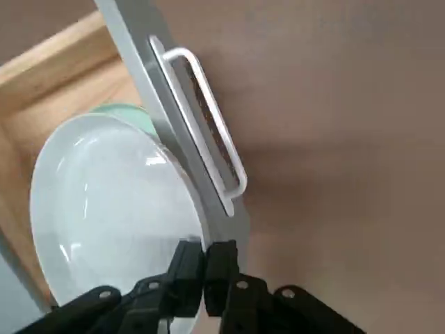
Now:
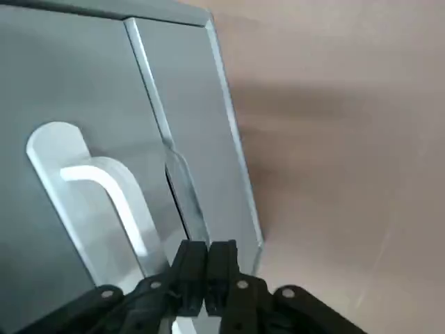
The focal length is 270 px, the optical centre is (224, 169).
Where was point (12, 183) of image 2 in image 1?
out of view
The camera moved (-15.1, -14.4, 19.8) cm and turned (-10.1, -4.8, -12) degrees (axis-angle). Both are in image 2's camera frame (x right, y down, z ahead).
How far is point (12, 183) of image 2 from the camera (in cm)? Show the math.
Match in image 1: out of view, so can't triangulate
Depth by eye ≈ 11.0 cm
